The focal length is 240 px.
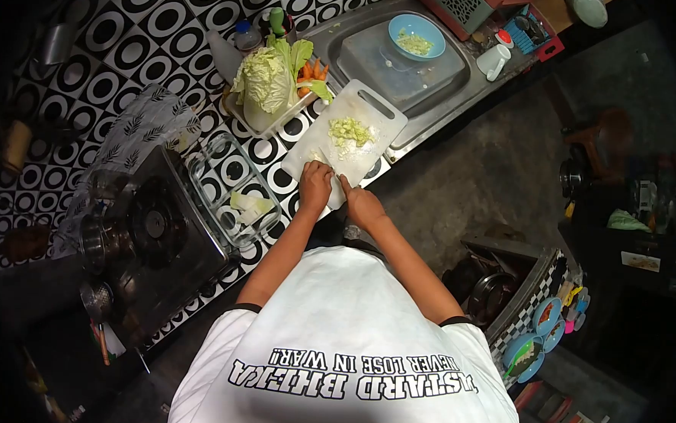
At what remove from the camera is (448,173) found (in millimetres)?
1466

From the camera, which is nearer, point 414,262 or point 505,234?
point 414,262

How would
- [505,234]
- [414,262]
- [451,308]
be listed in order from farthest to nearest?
[505,234] → [414,262] → [451,308]

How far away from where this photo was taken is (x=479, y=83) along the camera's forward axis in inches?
24.42

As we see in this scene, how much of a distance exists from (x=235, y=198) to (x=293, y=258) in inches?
10.93

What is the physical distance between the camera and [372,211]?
0.49 metres

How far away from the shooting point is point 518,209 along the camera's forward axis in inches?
59.15

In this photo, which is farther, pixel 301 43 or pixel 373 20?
pixel 373 20

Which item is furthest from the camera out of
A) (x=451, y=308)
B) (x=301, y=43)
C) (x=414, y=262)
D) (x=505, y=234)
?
(x=505, y=234)

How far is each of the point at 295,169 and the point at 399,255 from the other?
34.9cm

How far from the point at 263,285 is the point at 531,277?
1021 millimetres

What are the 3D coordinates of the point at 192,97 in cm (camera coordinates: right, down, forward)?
(-43.1, -33.3, 53.5)

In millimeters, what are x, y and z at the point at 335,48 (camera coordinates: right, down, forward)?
(-11, -524, 624)

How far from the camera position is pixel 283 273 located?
0.40m

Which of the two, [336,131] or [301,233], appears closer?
[301,233]

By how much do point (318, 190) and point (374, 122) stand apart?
0.800 ft

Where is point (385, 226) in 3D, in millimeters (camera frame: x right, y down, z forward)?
(95, 30, 466)

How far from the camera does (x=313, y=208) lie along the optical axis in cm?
51.9

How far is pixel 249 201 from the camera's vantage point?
59.9 cm

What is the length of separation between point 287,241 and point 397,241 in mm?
216

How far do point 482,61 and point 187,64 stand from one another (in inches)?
37.25

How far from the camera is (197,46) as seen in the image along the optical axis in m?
0.38

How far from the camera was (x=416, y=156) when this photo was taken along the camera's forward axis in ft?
4.73
